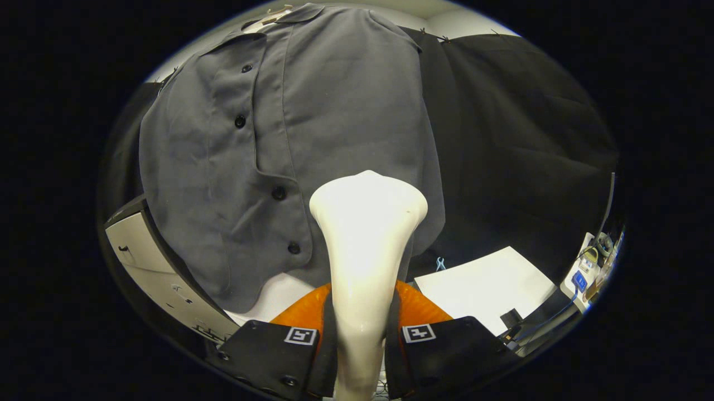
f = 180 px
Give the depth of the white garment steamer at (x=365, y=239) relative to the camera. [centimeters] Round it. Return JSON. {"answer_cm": 12}
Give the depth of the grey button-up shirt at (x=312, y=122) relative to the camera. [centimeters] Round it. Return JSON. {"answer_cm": 17}
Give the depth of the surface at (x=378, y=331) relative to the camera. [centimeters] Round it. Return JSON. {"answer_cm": 8}
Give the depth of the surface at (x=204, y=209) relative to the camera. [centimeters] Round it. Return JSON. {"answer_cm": 16}
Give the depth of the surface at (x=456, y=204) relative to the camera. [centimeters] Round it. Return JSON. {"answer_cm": 90}
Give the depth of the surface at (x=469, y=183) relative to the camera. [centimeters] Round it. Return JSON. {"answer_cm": 89}
